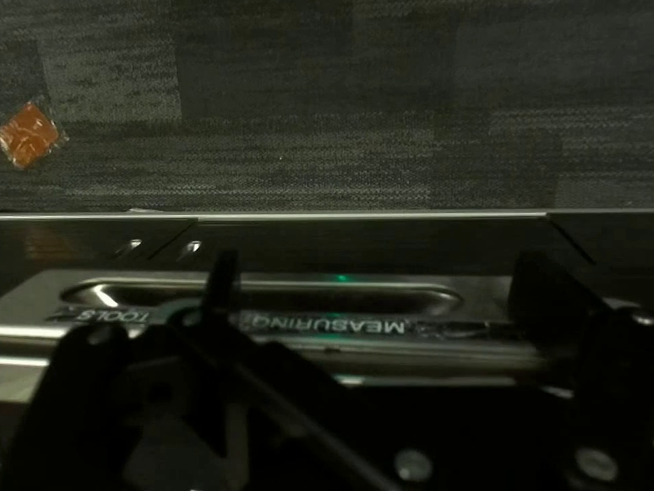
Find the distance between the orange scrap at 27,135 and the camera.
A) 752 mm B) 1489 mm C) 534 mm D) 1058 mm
D) 1058 mm
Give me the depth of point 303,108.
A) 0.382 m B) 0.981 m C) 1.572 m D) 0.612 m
B) 0.981 m
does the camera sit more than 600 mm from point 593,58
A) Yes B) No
A) Yes
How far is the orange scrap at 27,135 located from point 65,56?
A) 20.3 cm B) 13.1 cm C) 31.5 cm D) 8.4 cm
A) 20.3 cm
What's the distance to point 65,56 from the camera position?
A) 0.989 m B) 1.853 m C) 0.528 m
A) 0.989 m
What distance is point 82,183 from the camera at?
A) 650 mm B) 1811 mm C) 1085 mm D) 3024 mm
C) 1085 mm
